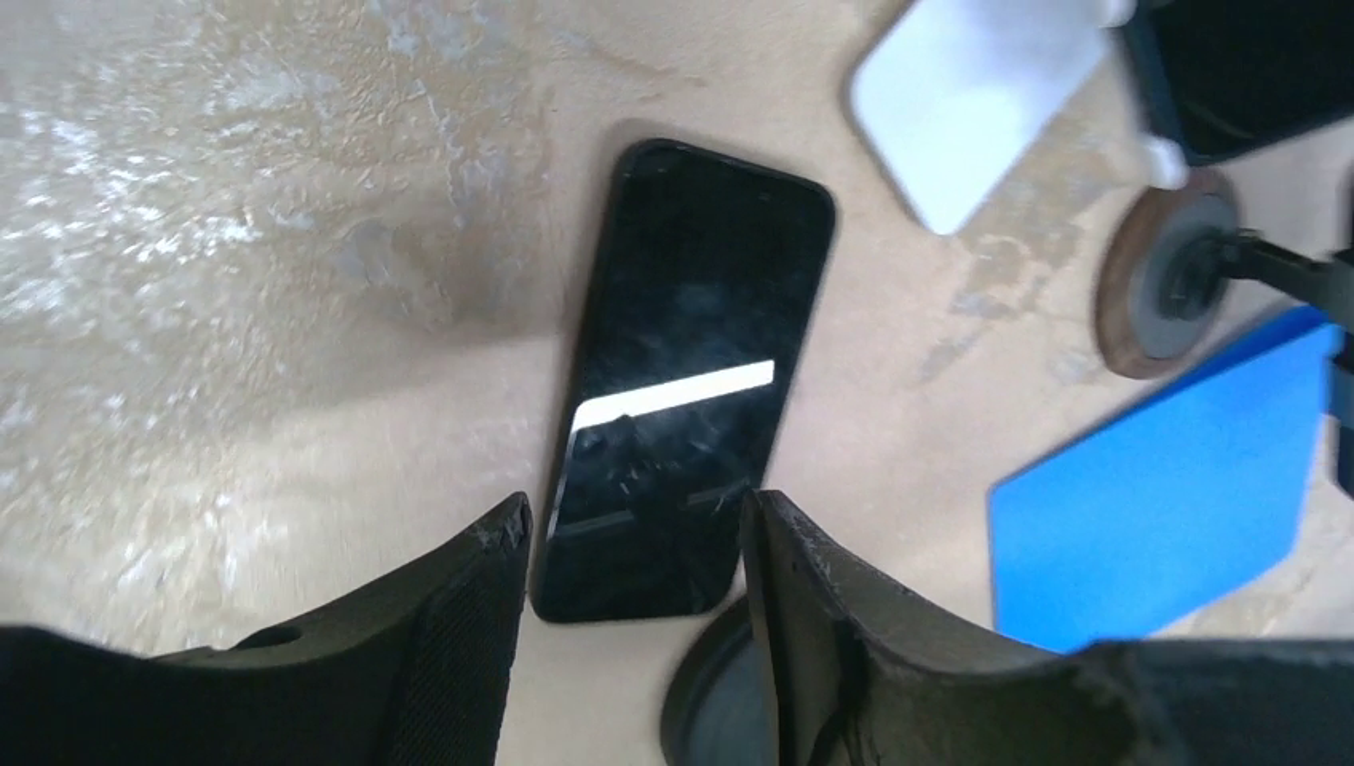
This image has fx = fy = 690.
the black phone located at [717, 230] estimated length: 14.5cm
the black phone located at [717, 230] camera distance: 19.1cm
